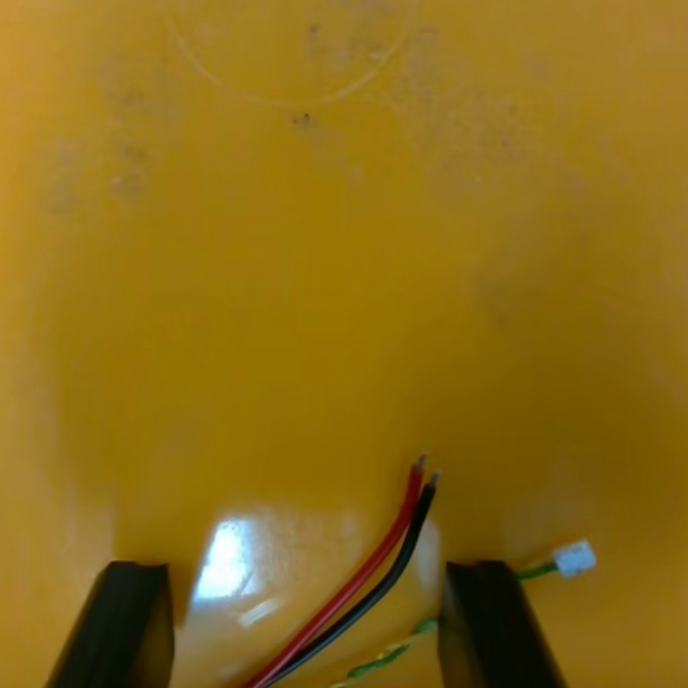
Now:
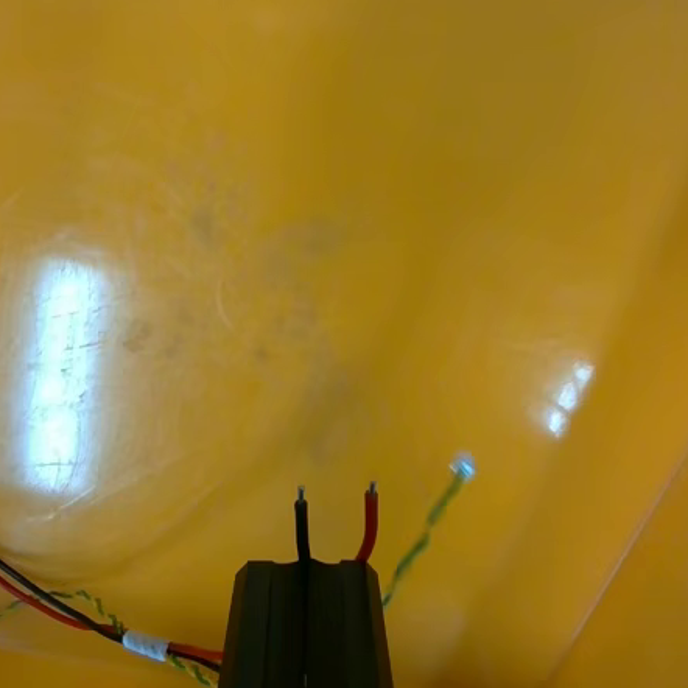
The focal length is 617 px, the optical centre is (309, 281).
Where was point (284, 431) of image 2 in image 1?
[360, 270]
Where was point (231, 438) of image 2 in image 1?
[262, 319]
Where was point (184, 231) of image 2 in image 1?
out of view
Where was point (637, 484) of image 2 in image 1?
out of view
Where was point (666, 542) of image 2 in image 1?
out of view
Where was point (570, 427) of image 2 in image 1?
out of view
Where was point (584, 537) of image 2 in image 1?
out of view
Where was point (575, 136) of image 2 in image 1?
out of view
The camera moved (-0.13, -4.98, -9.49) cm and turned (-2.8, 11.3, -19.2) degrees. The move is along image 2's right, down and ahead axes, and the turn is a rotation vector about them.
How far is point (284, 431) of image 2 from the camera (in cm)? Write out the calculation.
Same point in image 1: (360, 270)
Lens distortion: small
Without the rotation = (360, 270) rotated by (2.8, -11.3, 19.2) degrees = (246, 237)
Disparity in y = 237 - 431 = -194 px
Pixels from centre = 237 - 281 = -44 px
Depth = (focal length × move down - pixels from centre × move ahead) / disparity = (617 × (-4.98) - (-44) × (-9.49)) / (-194) = (-3072.66 - 417.56) / (-194) = -3490.22 / (-194) = 18.0 cm
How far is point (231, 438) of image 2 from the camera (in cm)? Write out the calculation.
Same point in image 1: (262, 319)
Lens distortion: small
Without the rotation = (262, 319) rotated by (2.8, -11.3, 19.2) degrees = (133, 251)
Disparity in y = 251 - 438 = -187 px
Pixels from centre = 251 - 281 = -30 px
Depth = (focal length × move down - pixels from centre × move ahead) / disparity = (617 × (-4.98) - (-30) × (-9.49)) / (-187) = (-3072.66 - 284.7) / (-187) = -3357.36 / (-187) = 18.0 cm
